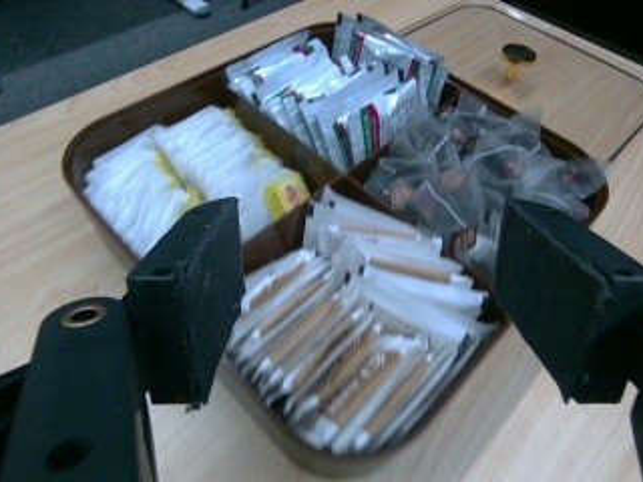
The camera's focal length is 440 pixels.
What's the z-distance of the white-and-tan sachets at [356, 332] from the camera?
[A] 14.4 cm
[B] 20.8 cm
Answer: [B] 20.8 cm
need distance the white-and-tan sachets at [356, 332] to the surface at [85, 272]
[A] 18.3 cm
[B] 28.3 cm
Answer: [A] 18.3 cm
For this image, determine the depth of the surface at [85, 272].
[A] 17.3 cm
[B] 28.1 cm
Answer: [B] 28.1 cm
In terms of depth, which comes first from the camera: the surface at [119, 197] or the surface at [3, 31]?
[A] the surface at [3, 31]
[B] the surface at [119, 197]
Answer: [B] the surface at [119, 197]
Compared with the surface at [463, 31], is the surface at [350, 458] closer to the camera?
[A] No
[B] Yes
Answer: [B] Yes
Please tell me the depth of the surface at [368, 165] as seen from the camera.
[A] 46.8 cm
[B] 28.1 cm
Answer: [B] 28.1 cm
